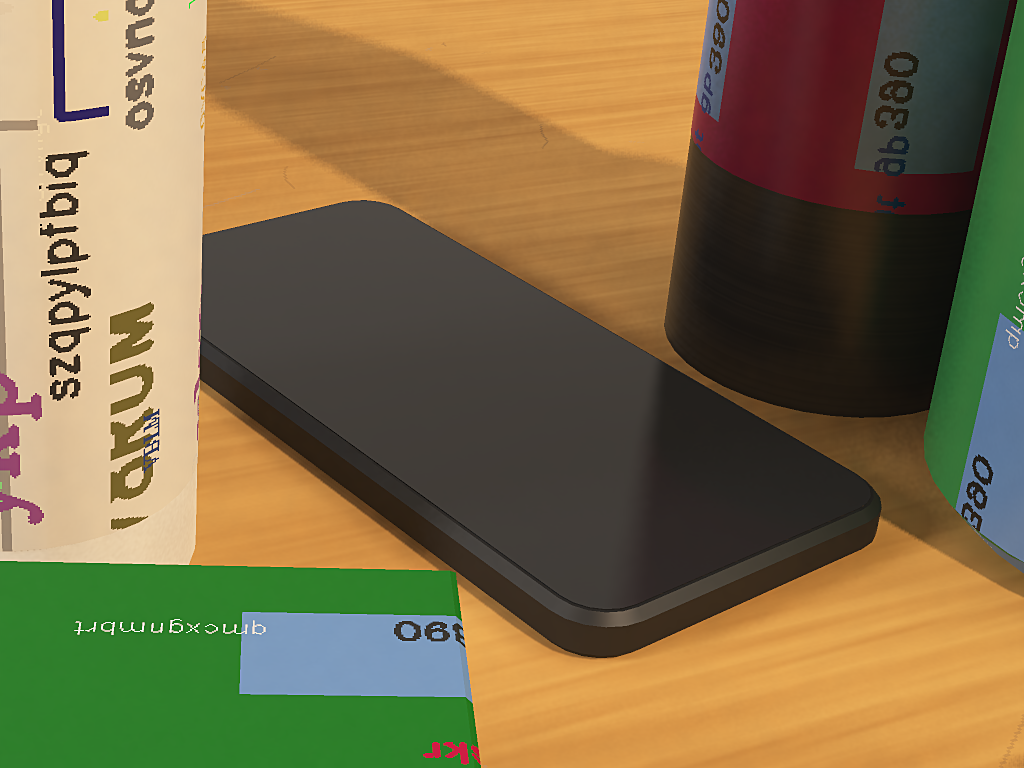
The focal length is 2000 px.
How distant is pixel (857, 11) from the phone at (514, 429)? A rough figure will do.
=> 9 cm
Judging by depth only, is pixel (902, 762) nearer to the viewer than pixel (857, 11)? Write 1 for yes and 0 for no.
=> 1
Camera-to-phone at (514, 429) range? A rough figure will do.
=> 33 cm
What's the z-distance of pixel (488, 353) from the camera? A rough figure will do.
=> 35 cm
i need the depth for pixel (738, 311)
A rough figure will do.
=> 36 cm
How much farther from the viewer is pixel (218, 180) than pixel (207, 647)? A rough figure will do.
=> 22 cm
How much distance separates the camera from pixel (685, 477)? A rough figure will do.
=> 32 cm
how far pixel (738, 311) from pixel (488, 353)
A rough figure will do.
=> 5 cm
